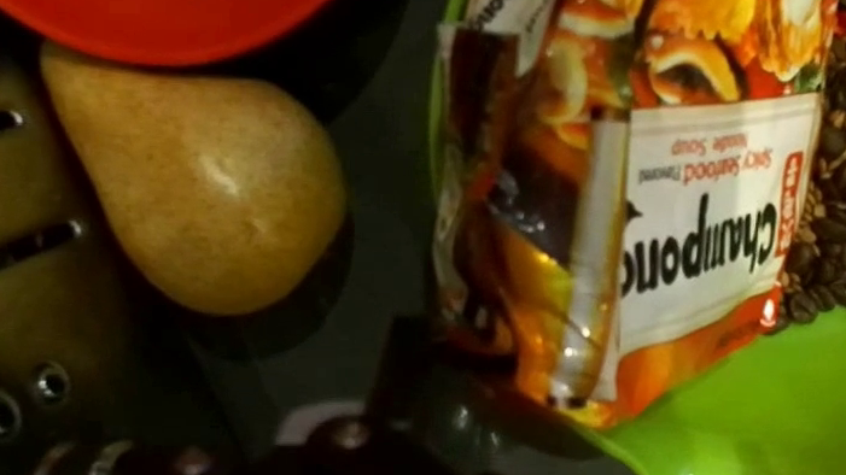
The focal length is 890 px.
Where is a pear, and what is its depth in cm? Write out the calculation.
Location: (206, 177)
Edges: (85, 171), (344, 218)
Apparent size = sqrt((344 - 85)**2 + (218 - 171)**2) = 263 px
Physical size ~ 7.4 cm
Distance = focal length * physical size / apparent size = 890 * 7.4 / 263 = 25.0 cm
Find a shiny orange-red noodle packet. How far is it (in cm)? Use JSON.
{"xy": [689, 69], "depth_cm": 18.4}
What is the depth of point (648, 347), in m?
0.195
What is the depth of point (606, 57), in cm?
15.2
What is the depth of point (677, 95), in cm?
18.3
